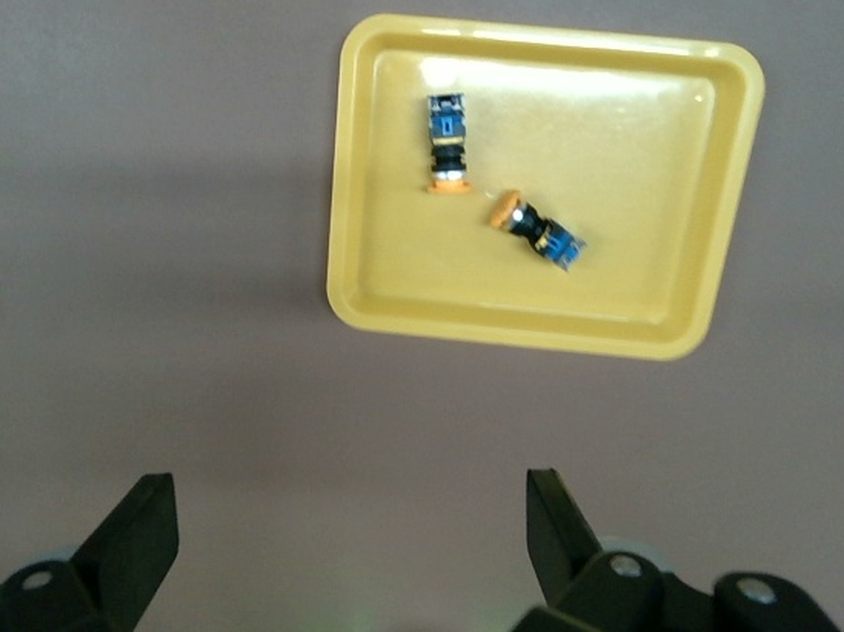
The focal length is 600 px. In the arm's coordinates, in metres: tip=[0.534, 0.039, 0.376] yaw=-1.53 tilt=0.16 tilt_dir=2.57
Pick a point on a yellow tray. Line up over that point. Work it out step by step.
Yellow tray: at (621, 133)
Going straight down, the gripper lands at: (412, 228)
Offset right in the image ≈ 0.178 m
Offset up in the image ≈ 0.084 m
Image right, in the arm's axes = (cos(yaw), sin(yaw)) = (cos(-1.53), sin(-1.53)) = (0.041, -0.999)
Image up, in the arm's axes = (-sin(yaw), cos(yaw)) = (0.999, 0.041)
Move = offset right * image right + offset up * image up = 0.178 * (0.041, -0.999) + 0.084 * (0.999, 0.041) = (0.091, -0.174) m
Target = tip + move = (0.534, 0.039) + (0.091, -0.174) = (0.625, -0.135) m
Distance to move = sqrt(0.091^2 + (-0.174)^2) = 0.196 m
Lined up before moving (within 0.02 m)? 0.196 >= 0.02, so no
